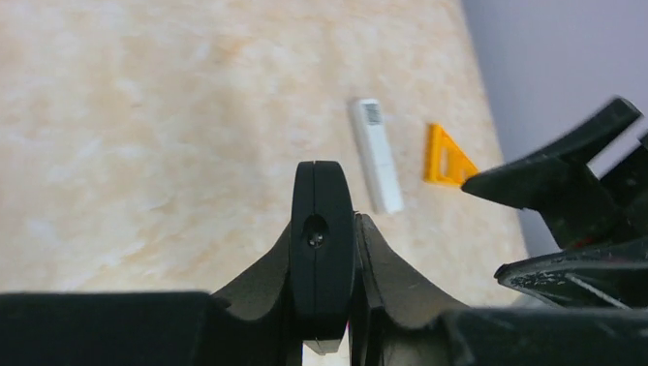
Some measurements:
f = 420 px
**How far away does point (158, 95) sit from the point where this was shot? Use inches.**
about 15.1in

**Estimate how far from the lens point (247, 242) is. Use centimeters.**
about 42.0cm

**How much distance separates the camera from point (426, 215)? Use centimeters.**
about 61.2cm

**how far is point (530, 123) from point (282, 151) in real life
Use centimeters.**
about 55.8cm

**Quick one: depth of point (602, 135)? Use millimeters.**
about 275mm

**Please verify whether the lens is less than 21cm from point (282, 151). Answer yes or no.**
no

